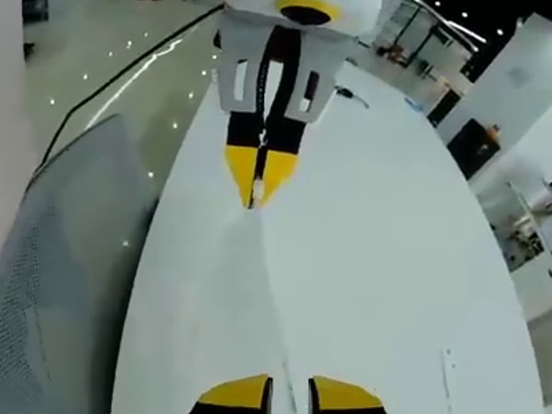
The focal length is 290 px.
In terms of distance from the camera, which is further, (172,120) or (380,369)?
(172,120)

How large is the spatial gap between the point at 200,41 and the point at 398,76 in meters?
3.981

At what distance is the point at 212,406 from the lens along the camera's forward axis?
7.0 centimetres

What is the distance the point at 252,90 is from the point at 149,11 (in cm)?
497.9

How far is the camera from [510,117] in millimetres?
2045

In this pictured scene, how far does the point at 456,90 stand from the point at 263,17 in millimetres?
3864

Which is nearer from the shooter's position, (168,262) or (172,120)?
(168,262)

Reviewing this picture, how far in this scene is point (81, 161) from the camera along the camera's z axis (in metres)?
0.290

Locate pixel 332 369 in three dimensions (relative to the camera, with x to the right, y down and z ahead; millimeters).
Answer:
(81, 235, 369)

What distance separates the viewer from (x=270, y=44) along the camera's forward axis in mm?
167

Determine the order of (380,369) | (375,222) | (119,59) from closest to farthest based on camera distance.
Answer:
(380,369) < (375,222) < (119,59)

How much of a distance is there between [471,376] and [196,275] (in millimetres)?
612

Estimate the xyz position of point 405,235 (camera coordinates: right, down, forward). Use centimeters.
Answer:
(31.4, 6.6, 65.5)

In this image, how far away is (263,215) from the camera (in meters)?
0.510

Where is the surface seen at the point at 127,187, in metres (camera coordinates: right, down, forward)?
(-0.212, -0.032, 0.378)

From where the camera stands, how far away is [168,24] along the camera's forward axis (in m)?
3.398

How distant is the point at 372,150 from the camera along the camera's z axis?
870 mm

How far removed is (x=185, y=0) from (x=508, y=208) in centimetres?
612.1

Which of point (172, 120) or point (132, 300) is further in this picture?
point (172, 120)

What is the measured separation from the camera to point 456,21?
4230mm

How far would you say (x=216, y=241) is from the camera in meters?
0.437

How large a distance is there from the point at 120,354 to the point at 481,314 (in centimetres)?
81.4

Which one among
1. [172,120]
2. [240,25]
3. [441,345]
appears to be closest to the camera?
[240,25]
